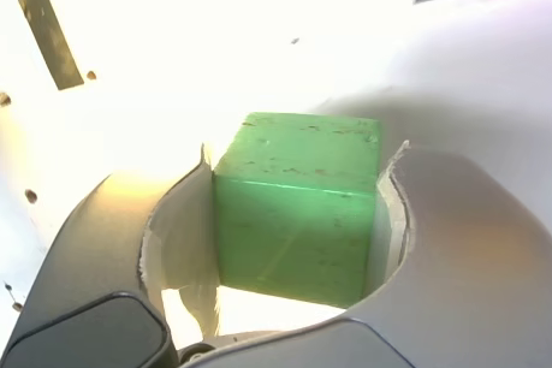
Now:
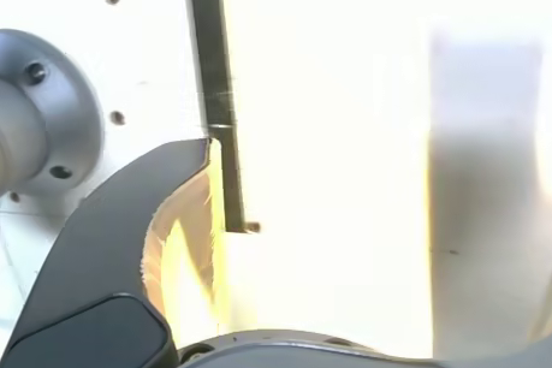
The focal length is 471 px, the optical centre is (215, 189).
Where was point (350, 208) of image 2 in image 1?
[170, 20]
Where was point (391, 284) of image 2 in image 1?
[243, 106]
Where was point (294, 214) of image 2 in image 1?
[120, 47]
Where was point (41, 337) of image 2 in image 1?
on the gripper
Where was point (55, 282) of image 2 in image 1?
on the gripper
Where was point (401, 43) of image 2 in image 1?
out of view
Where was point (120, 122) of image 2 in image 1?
out of view
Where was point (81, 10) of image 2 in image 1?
out of view
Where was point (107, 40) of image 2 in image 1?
out of view
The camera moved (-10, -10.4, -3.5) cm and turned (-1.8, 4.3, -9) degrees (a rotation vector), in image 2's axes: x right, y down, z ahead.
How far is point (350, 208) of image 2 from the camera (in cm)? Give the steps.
Match in image 1: (170, 20)
Lens distortion: small
Without the rotation = (170, 20) rotated by (1.8, -4.3, 9) degrees = (162, -6)
Parallax in y = -6 - 208 = -214 px
Pixels from centre = -6 - 189 = -195 px
Depth = (focal length * move down - pixels from centre * move ahead) / parallax = (471 * (-10.4) - (-195) * (-3.5)) / (-214) = (-4898.4 - 682.5) / (-214) = -5580.9 / (-214) = 26.1 cm
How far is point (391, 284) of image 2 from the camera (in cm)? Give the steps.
Match in image 1: (243, 106)
Lens distortion: small
Without the rotation = (243, 106) rotated by (1.8, -4.3, 9) degrees = (222, 94)
Parallax in y = 94 - 284 = -190 px
Pixels from centre = 94 - 189 = -95 px
Depth = (focal length * move down - pixels from centre * move ahead) / parallax = (471 * (-10.4) - (-95) * (-3.5)) / (-190) = (-4898.4 - 332.5) / (-190) = -5230.9 / (-190) = 27.5 cm
